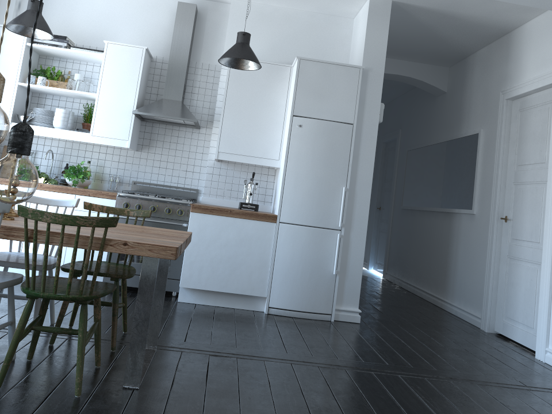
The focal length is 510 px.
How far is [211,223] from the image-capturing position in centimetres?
460

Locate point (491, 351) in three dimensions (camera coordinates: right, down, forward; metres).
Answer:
(1.80, 1.19, 4.42)

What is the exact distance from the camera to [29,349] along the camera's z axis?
2939 mm

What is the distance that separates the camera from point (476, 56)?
5.96m

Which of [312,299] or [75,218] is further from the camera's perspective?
[312,299]

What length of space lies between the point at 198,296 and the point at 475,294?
116 inches

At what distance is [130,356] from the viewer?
260cm

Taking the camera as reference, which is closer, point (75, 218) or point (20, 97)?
point (75, 218)

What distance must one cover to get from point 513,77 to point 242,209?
10.2 feet

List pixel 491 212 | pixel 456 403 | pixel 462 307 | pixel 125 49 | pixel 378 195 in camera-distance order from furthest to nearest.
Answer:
1. pixel 378 195
2. pixel 462 307
3. pixel 491 212
4. pixel 125 49
5. pixel 456 403

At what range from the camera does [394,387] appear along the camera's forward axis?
316cm

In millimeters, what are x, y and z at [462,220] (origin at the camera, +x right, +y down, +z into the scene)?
(2163, 150, 5958)

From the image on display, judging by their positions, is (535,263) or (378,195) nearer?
(535,263)

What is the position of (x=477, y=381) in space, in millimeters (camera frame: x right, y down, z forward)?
(1325, 1137, 3514)

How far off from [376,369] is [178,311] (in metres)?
1.70

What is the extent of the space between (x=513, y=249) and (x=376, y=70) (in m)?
2.16

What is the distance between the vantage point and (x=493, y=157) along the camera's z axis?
5382 millimetres

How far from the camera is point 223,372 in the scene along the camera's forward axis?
3.02 meters

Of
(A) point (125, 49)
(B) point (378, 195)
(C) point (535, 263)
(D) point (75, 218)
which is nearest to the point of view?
(D) point (75, 218)

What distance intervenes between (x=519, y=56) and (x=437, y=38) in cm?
98

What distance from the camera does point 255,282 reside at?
465 centimetres

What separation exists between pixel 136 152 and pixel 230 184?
1063 millimetres

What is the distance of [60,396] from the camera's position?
240cm
